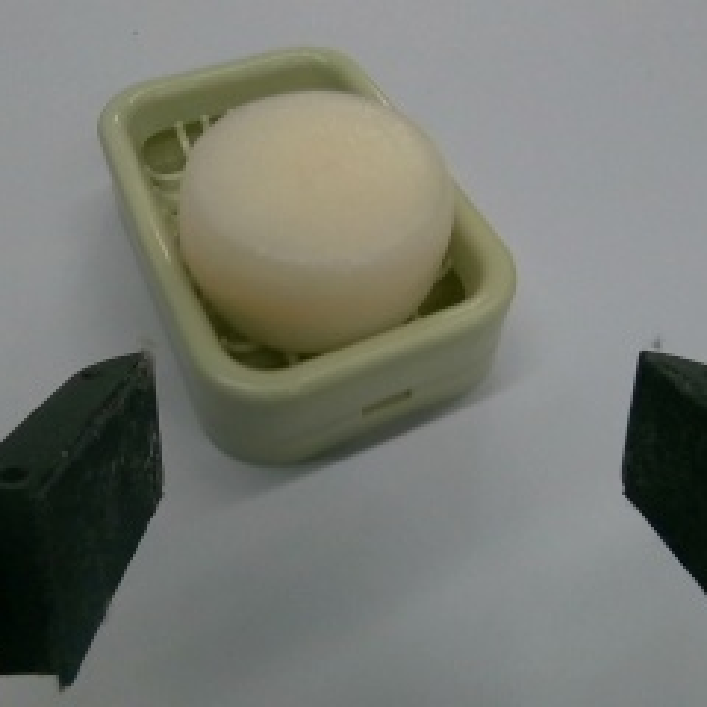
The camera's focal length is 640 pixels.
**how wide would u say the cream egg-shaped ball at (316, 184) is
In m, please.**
0.065

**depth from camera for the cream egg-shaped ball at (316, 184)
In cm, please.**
15.0

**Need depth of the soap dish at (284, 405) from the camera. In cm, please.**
14.4

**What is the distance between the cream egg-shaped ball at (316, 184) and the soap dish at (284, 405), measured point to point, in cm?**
5.2

